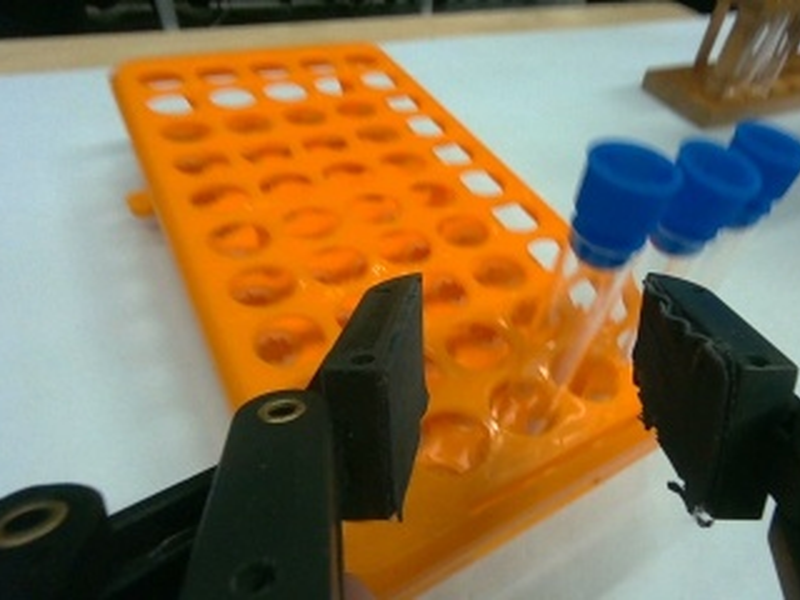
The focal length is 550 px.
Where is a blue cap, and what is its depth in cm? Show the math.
Location: (631, 181)
Endpoints: (608, 267), (641, 146)
Size in the image = √((641 − 608)² + (267 − 146)²) = 125 px
Real size ≈ 2.2 cm
Depth = focal length × real size ÷ size in the image = 550 × 2.2 ÷ 125 = 9.7 cm
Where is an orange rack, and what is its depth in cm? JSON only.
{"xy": [328, 188], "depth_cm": 19.2}
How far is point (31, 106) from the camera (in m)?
0.28
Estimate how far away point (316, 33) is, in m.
0.45
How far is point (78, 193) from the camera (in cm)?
24.1
